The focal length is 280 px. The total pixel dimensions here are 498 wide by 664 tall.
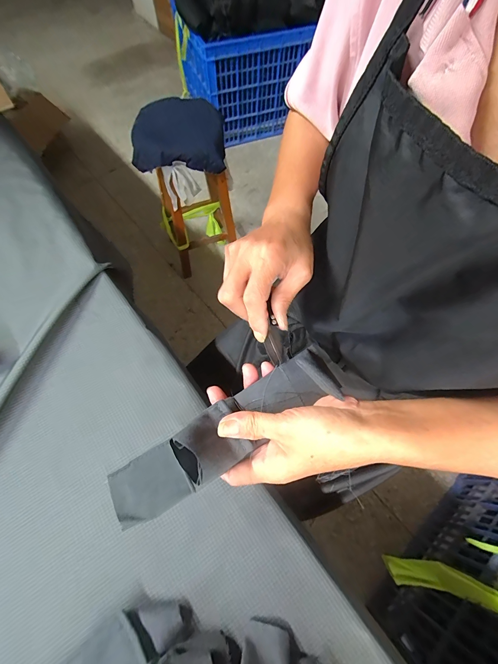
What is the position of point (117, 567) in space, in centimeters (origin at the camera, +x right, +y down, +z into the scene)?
(-12.7, 22.8, 26.7)

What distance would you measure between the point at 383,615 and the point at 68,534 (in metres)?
1.035

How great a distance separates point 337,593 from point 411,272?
299 millimetres

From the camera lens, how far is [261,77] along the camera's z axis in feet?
4.902

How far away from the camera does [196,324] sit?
132.0cm

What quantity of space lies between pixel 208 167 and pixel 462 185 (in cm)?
89.4

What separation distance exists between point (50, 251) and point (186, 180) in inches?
22.66

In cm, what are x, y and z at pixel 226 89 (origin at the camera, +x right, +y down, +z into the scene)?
(-11.9, -126.7, 144.4)

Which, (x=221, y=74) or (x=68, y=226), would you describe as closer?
(x=68, y=226)

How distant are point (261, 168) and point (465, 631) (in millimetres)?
2016

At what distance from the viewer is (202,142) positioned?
0.834 m

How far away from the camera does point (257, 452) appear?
215 mm

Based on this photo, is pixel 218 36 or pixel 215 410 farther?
pixel 218 36

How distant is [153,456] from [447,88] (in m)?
0.291

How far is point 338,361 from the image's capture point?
35.0 centimetres

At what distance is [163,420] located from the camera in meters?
0.334

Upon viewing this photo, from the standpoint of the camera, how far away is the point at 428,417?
19.9 cm

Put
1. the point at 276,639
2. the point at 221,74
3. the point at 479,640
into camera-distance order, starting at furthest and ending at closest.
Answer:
the point at 221,74 → the point at 479,640 → the point at 276,639

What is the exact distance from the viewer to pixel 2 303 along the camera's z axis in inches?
15.84

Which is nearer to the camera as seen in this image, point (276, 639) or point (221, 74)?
point (276, 639)

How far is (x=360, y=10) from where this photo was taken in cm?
19.4

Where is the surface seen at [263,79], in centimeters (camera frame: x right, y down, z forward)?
(7.9, -137.6, 150.6)

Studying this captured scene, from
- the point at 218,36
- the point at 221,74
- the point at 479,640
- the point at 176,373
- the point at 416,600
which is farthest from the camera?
the point at 221,74
